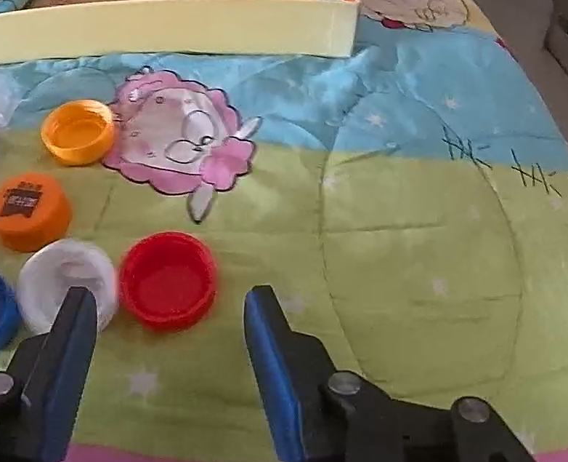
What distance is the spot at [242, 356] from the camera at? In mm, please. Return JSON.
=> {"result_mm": 133}
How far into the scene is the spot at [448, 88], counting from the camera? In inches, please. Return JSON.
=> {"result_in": 8.9}
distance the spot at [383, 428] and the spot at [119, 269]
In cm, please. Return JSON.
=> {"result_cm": 9.4}
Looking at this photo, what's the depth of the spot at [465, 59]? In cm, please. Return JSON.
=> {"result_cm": 24.6}
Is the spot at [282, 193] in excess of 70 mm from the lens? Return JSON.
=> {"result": true}
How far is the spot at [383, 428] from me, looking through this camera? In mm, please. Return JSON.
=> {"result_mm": 75}
